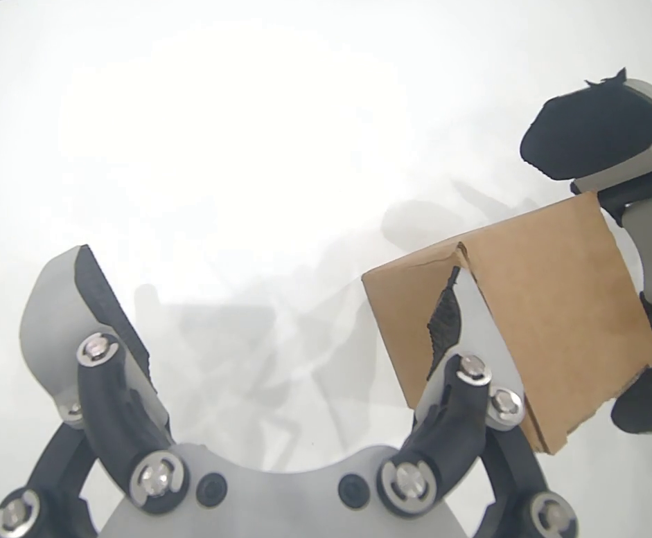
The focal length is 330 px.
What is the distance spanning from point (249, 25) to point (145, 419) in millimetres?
232

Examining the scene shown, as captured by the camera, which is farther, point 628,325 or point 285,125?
point 285,125

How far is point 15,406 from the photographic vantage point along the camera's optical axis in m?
0.129

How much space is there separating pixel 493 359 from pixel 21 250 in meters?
0.198

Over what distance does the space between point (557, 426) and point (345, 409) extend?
0.309ft

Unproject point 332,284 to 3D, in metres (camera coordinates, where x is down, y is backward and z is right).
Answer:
(0.009, -0.191, 0.003)

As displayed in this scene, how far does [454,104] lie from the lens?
0.248 meters

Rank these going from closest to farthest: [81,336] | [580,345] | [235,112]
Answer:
[81,336]
[580,345]
[235,112]

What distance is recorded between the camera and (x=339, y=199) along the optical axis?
0.661 ft

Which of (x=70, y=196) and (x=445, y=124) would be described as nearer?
(x=70, y=196)

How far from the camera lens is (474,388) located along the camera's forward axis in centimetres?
8.2

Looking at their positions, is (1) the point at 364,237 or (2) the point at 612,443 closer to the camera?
(1) the point at 364,237

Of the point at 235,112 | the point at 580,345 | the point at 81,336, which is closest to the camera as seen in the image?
the point at 81,336

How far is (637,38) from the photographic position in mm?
364

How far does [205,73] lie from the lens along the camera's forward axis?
0.185 meters

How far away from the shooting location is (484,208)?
0.239 m

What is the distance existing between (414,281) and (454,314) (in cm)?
4.7

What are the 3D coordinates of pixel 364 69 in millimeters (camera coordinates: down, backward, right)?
(-137, -225, 27)

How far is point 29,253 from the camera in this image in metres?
0.140

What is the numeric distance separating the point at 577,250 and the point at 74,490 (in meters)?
0.185

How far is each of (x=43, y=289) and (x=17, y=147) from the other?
130 millimetres

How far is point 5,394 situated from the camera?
0.421ft

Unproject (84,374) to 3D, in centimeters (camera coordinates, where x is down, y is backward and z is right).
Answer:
(2.3, -6.4, -5.1)
